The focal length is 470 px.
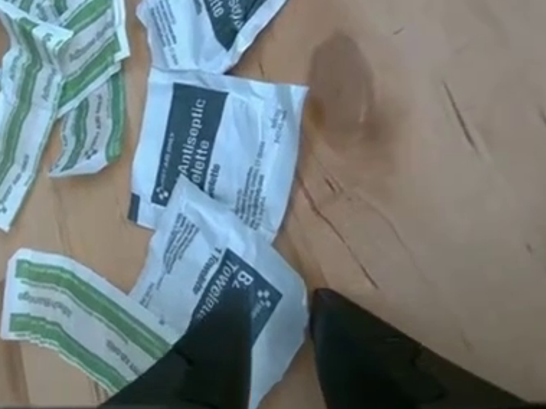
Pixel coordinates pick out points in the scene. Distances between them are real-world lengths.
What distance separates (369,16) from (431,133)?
34 mm

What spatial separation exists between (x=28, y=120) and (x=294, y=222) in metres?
0.126

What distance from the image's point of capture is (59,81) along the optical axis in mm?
174

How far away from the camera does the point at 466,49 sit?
103 mm

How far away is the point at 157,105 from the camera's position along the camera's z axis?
145mm

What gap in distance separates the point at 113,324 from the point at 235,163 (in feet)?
0.222

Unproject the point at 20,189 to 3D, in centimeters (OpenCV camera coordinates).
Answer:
(-10.2, -0.6, 18.2)

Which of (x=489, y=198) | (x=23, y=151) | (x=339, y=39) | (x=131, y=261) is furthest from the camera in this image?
(x=23, y=151)

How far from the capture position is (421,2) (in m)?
0.109

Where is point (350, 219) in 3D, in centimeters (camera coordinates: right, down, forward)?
(1.8, 0.4, 11.1)

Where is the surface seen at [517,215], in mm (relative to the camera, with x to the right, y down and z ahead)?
(48, 2, 94)

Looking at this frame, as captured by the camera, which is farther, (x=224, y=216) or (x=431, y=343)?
(x=224, y=216)

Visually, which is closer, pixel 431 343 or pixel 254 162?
pixel 431 343

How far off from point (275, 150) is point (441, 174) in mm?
41

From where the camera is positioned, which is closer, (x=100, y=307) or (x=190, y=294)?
(x=190, y=294)

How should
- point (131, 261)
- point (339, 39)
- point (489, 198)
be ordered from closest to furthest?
point (489, 198), point (339, 39), point (131, 261)

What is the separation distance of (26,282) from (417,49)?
0.507ft

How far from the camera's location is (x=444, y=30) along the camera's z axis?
0.106m

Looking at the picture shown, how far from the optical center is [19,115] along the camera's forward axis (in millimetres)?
183

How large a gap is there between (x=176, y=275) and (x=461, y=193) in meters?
0.078

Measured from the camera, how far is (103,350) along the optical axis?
147 millimetres

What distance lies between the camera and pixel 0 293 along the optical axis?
18.6cm

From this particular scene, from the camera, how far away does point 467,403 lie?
5.8 cm
